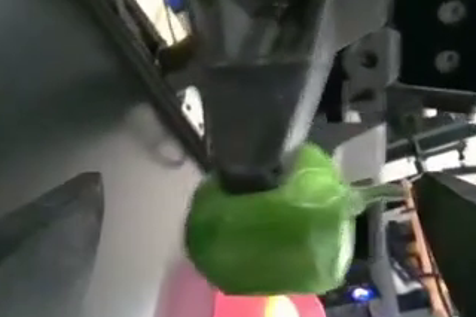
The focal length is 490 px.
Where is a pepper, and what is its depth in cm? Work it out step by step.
Location: (274, 229)
Edges: (202, 181), (349, 263)
Size in pixels = sqrt((349 - 202)^2 + (263 - 181)^2) = 168 px
Physical size ≈ 3.4 cm
Distance from the camera = focal length * physical size / size in pixels = 490 * 3.4 / 168 = 9.9 cm
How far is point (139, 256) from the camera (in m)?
0.450
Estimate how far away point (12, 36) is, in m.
0.397
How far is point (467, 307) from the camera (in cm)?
9.1
